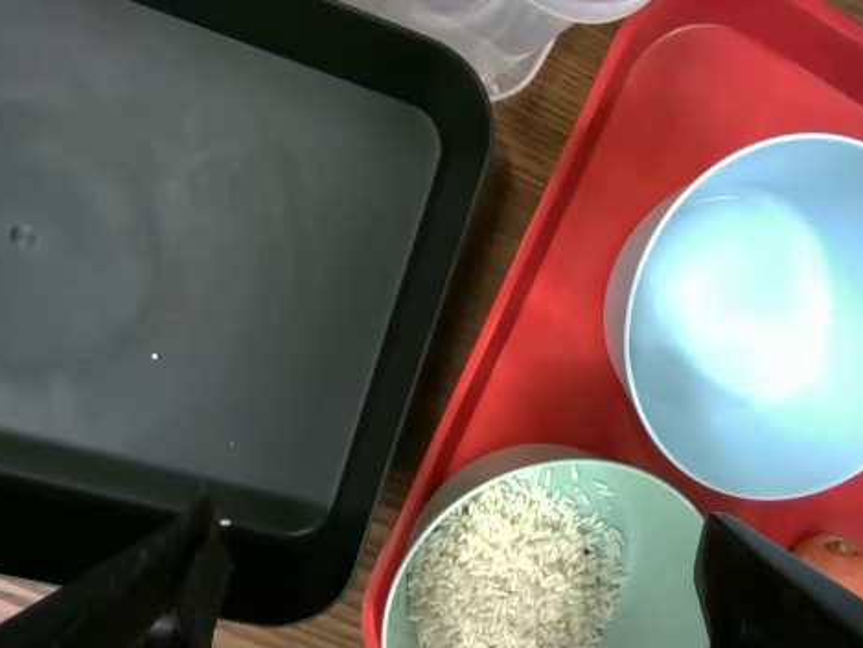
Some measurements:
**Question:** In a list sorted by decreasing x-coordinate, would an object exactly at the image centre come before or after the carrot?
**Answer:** After.

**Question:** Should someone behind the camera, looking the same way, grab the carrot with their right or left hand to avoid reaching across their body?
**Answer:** Right.

